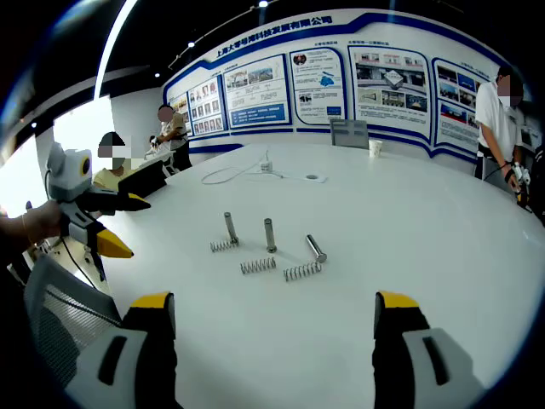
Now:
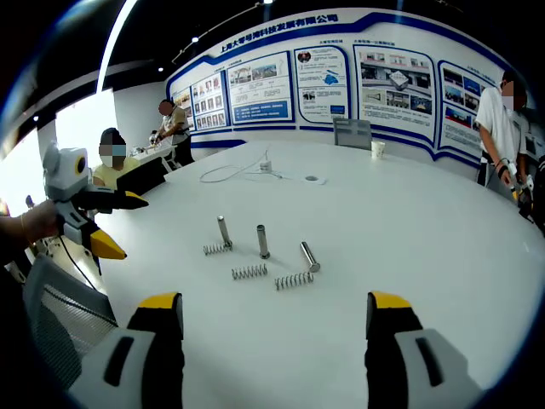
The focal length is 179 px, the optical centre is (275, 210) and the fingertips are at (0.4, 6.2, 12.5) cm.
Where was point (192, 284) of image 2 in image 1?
[199, 280]
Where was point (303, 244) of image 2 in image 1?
[309, 237]
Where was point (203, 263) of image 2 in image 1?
[209, 260]
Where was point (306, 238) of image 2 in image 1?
[311, 231]
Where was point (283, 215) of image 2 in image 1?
[286, 210]
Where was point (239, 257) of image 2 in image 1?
[246, 252]
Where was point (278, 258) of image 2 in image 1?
[284, 252]
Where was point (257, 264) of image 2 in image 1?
[265, 258]
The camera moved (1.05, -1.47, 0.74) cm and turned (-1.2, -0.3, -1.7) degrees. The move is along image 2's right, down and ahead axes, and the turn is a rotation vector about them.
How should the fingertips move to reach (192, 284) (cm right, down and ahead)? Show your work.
Same point in image 1: (199, 280)
Lens distortion: too large to triangulate
Depth ≈ 23.3 cm
Right of the camera ≈ -12.6 cm
Down from the camera ≈ 11.0 cm
From the fingertips = (right, down, depth) - fingertips = (-12.6, 11.0, 23.3) - (0.4, 6.2, 12.5) = (-13.0, 4.8, 10.8) cm
Is that point where the fingertips would close? no
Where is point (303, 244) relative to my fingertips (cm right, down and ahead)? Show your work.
Same point in image 1: (309, 237)
Lens distortion: small
With the camera's turn undone = (309, 237) rotated by (1.2, 0.3, 1.7) degrees = (309, 234)
Parallax in y = 234 - 244 = -10 px
Pixels from centre = 234 - 210 = 24 px
Depth = (focal length * move down - pixels from centre * move ahead) / parallax = (179 * (-1.47) - 24 * 0.74) / (-10) = (-263.13 - 17.76) / (-10) = -280.89 / (-10) = 28.1 cm
Right of the camera ≈ 4.5 cm
Down from the camera ≈ 5.5 cm
From the fingertips = (right, down, depth) - fingertips = (4.5, 5.5, 28.1) - (0.4, 6.2, 12.5) = (4.1, -0.7, 15.6) cm
Is that point where the fingertips would close? no
